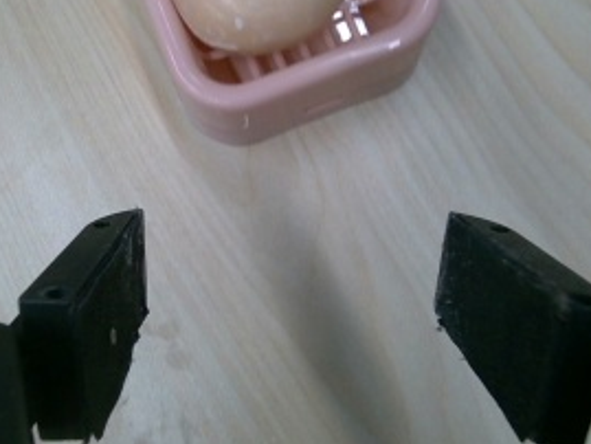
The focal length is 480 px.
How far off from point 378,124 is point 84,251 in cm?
12.2

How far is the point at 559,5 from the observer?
7.07 inches

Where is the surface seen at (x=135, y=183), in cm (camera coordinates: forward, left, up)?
(16.7, 5.8, 1.4)

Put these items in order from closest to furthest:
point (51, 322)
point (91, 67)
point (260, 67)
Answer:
point (51, 322)
point (260, 67)
point (91, 67)

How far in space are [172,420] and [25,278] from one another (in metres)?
0.072

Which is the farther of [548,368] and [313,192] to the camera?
[313,192]

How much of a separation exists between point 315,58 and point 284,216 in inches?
2.15

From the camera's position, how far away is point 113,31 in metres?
0.173

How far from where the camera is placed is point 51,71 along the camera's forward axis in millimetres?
170

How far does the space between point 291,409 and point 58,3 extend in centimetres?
17.3

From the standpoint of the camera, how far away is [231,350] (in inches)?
6.40

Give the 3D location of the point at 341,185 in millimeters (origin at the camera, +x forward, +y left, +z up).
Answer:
(170, -16, 13)

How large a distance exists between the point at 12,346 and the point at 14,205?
0.411ft

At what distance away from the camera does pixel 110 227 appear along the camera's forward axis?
86 millimetres

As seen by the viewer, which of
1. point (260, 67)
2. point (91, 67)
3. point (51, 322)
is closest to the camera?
point (51, 322)

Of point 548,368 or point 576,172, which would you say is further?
point 576,172

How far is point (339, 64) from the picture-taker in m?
0.141

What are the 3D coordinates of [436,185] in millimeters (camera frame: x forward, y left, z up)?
(171, -48, 13)

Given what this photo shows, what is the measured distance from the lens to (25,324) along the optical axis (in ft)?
0.206

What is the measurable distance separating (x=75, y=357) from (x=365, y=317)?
0.378ft

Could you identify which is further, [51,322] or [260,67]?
[260,67]

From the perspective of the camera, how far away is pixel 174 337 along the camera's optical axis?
0.162 metres

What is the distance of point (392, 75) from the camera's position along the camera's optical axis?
15.8 centimetres
